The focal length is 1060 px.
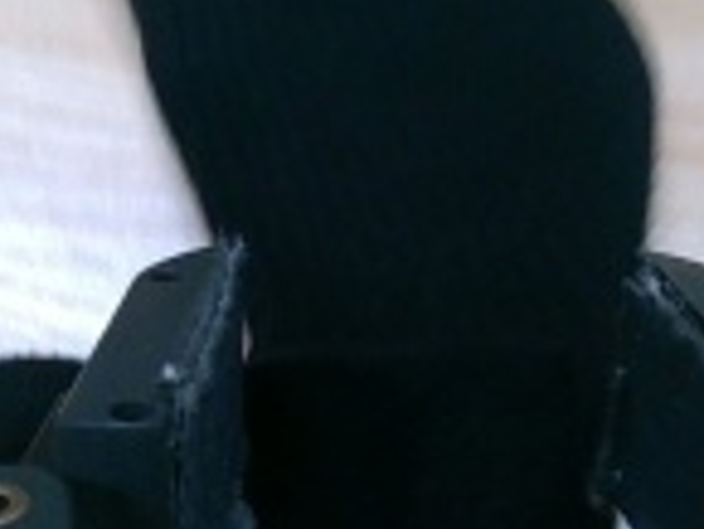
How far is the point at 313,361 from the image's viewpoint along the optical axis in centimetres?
12.6

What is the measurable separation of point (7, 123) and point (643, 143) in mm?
95

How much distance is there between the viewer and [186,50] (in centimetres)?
16.7

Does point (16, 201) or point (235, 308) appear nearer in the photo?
point (235, 308)

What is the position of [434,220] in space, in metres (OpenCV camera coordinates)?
(0.011, -0.006, 0.142)

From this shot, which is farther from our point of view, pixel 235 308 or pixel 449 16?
pixel 449 16

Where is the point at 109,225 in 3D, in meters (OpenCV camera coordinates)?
(-0.035, -0.005, 0.151)

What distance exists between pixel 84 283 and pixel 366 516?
0.057m

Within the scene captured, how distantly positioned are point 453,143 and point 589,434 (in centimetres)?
5.3

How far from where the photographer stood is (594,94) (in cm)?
16.2

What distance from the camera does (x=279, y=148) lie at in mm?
153

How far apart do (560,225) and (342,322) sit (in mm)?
33

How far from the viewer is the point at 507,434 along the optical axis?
117 millimetres

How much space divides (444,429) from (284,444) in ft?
0.059

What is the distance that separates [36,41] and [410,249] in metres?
0.074

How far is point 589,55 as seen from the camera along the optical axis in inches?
6.55

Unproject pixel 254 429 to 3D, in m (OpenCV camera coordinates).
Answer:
(-0.011, 0.019, 0.119)

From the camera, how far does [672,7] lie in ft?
0.576

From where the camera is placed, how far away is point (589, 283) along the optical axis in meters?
0.134

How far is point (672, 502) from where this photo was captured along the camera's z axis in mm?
88
